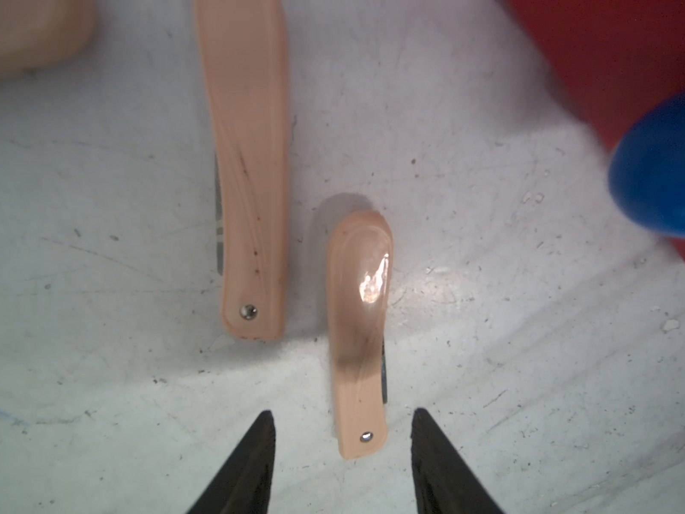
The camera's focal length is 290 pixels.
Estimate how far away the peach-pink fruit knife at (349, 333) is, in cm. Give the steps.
Actual size ≈ 2.0 cm
Endpoints: (328, 333), (384, 335)
Size in the image = sqrt((384 - 328)^2 + (335 - 333)^2) = 56 px
Distance = focal length * actual size / size in the image = 290 * 2.0 / 56 = 10.4 cm
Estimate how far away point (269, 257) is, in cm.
8.8
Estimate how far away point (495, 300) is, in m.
0.116
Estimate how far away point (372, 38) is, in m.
0.081
